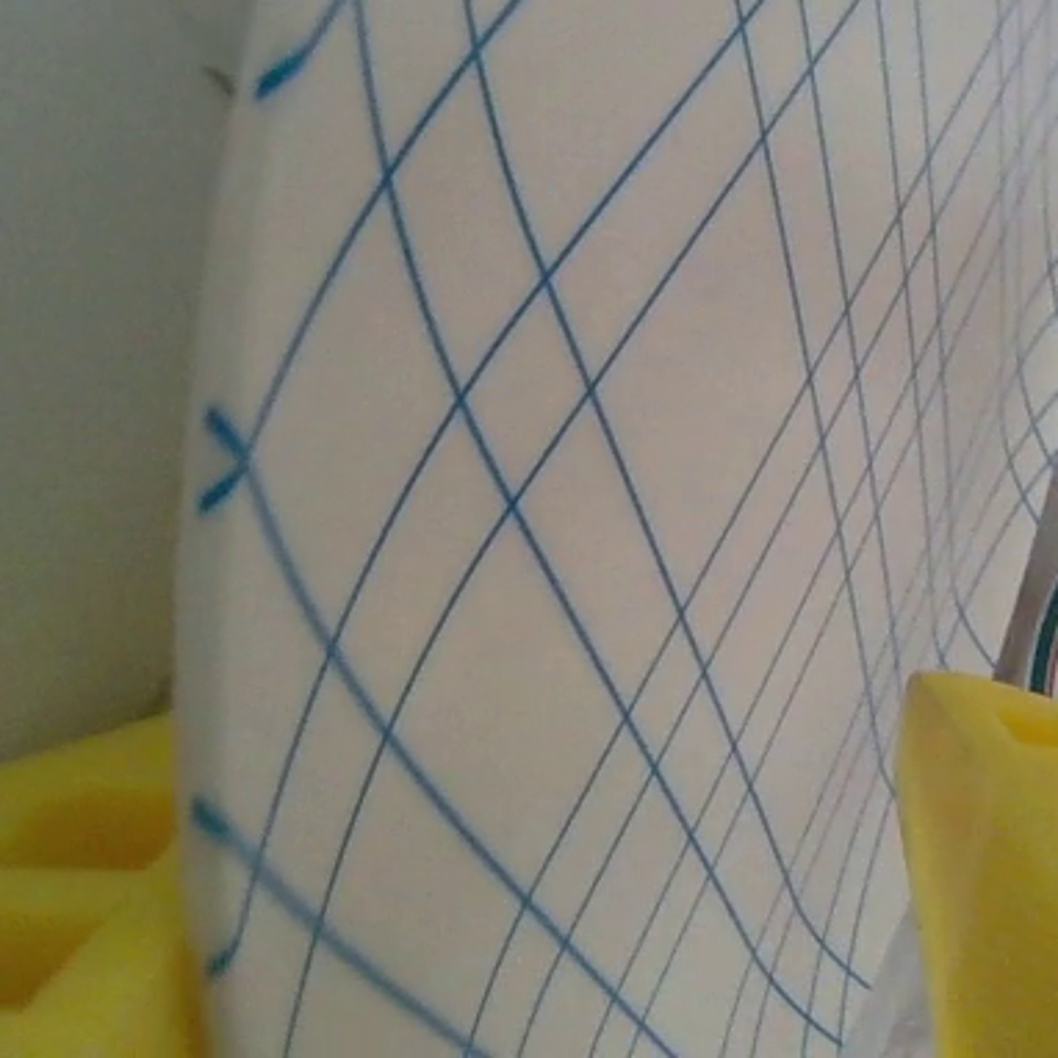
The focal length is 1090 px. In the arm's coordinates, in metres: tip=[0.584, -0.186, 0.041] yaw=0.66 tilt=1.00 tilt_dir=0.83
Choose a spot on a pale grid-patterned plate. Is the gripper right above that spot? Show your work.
Pale grid-patterned plate: pixel (677, 137)
Where the gripper would land: (474, 652)
Error right in the picture ≈ 0.039 m
Error up in the picture ≈ 0.045 m
Picture right, in the arm's axes = (cos(yaw), sin(yaw)) = (cos(0.66), sin(0.66)) = (0.790, 0.613)
Picture up, in the arm's axes = (-sin(yaw), cos(yaw)) = (-0.613, 0.790)
Move = error right × picture right + error up × picture up = 0.039 × (0.790, 0.613) + 0.045 × (-0.613, 0.790) = (0.003, 0.059) m
Goal = tip + move = (0.584, -0.186) + (0.003, 0.059) = (0.587, -0.127) m
Length of the move = √(0.003² + 0.059²) = 0.059 m
Lined up (within 0.02 m)? 0.059 ≥ 0.02, so no
